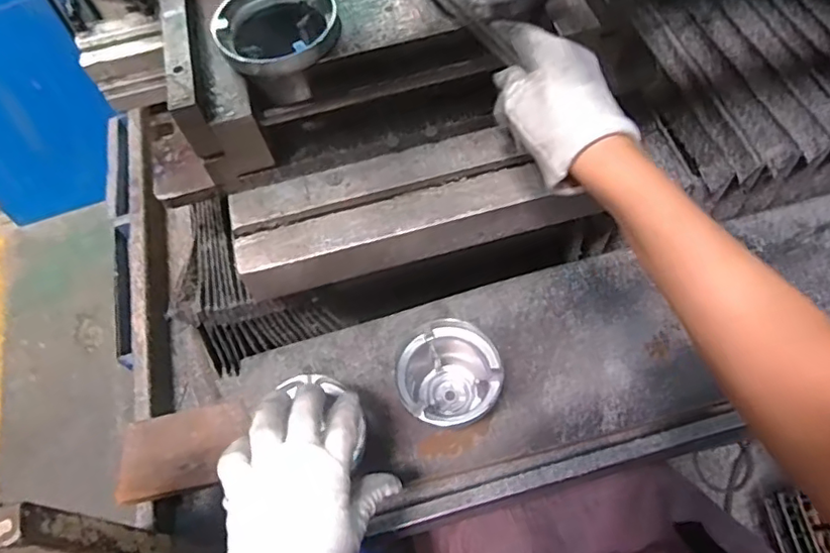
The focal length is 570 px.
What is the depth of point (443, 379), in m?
0.49
